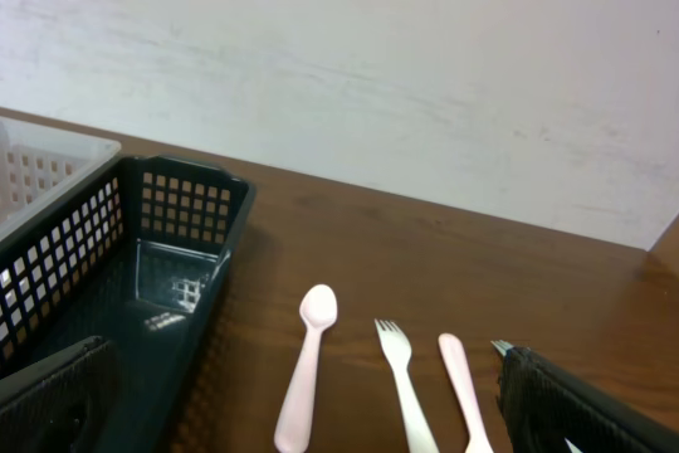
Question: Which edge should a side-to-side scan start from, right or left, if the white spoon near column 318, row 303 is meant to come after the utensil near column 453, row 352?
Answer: Right.

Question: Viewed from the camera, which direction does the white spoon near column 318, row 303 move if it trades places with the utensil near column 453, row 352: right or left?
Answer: Right.

